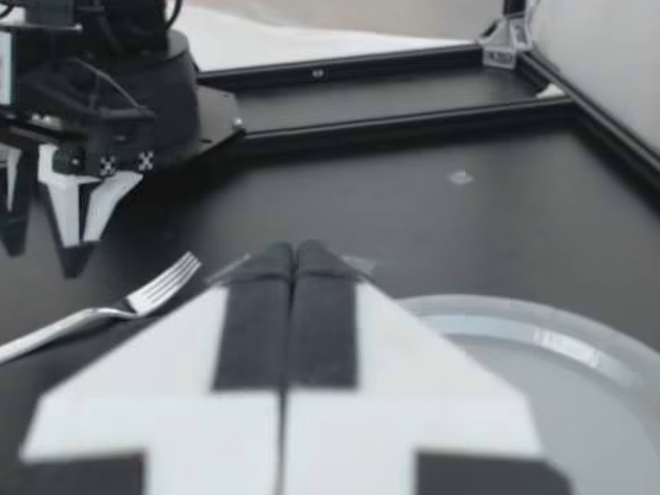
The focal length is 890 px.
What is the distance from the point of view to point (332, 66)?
100.6cm

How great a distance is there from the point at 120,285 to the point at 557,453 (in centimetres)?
33.3

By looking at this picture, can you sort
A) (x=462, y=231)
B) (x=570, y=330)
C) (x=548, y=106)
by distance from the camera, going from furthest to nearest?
(x=548, y=106), (x=462, y=231), (x=570, y=330)

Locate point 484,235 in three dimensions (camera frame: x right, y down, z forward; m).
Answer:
(0.119, -0.009, 0.692)

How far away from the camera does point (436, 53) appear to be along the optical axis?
1019 mm

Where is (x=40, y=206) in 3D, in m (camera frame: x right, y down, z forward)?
(-0.253, -0.036, 0.765)

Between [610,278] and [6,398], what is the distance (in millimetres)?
417

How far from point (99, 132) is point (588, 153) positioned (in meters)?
0.475

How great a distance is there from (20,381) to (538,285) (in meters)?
0.356

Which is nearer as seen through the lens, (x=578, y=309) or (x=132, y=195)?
(x=578, y=309)

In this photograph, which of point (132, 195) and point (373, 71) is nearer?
point (132, 195)

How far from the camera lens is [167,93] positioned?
0.787 m

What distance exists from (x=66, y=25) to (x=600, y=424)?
38.8cm

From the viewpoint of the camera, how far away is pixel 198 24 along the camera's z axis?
1209mm

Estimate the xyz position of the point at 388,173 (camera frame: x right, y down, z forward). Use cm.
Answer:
(5.2, -6.6, 79.3)

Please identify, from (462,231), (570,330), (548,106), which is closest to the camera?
(570,330)

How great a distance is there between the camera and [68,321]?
1.935 feet

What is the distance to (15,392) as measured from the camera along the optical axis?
54.1 centimetres

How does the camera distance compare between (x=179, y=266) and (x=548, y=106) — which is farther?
(x=548, y=106)

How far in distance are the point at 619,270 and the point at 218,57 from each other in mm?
627

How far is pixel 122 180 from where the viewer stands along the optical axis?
564mm

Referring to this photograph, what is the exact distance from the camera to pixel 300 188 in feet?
2.541

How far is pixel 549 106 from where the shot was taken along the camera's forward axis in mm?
874
